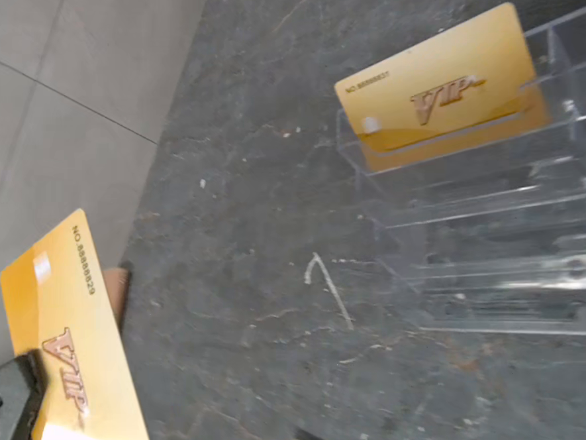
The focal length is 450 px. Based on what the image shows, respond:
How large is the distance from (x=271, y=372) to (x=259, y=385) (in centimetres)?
1.6

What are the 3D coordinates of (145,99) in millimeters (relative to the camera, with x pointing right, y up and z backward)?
(-242, 183, -695)

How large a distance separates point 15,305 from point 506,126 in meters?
0.23

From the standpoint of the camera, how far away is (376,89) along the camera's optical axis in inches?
9.94

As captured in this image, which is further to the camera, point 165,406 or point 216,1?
point 216,1

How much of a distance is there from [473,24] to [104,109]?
0.57 meters

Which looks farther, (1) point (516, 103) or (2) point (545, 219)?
(2) point (545, 219)

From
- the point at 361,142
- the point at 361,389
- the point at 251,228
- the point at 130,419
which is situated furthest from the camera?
the point at 251,228

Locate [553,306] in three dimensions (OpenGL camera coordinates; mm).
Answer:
(133, -44, -274)

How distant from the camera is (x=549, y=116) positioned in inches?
8.83

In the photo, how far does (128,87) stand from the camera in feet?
2.20

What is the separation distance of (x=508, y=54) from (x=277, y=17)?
0.36m

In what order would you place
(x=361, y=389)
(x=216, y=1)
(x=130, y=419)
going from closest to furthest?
(x=130, y=419)
(x=361, y=389)
(x=216, y=1)

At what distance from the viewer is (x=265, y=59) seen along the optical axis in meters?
0.52

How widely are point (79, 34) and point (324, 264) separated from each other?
497mm

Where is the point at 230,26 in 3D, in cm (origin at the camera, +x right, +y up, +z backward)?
(-8.8, 23.7, -59.2)

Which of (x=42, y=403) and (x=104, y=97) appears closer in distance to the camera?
(x=42, y=403)

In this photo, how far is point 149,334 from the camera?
511 mm

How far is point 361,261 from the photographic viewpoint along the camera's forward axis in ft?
1.17

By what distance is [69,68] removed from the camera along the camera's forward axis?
0.60m

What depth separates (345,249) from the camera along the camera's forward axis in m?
0.37

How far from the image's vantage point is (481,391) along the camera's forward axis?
28.0 centimetres
